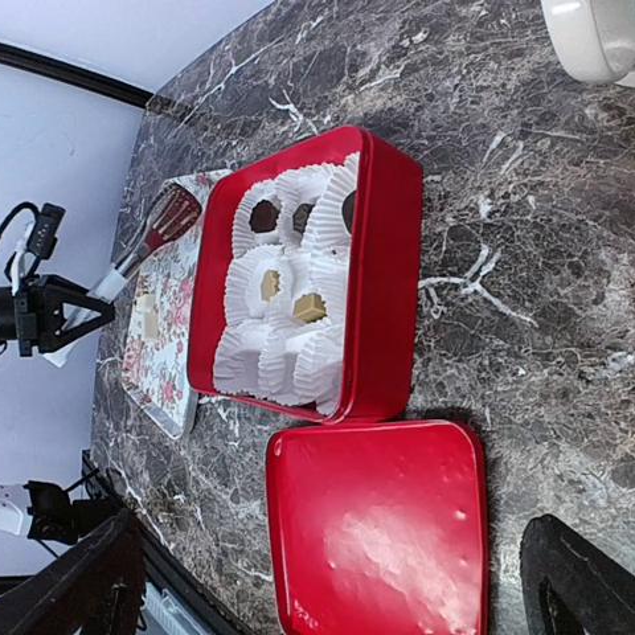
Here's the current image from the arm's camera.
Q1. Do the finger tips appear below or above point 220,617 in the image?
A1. above

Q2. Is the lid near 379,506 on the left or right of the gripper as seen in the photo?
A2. right

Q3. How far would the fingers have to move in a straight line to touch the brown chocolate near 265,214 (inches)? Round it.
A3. 13 in

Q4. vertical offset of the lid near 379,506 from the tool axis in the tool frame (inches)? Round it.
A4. down: 6 in

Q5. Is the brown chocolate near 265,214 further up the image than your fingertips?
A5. yes

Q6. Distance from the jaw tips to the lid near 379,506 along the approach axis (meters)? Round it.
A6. 0.14 m

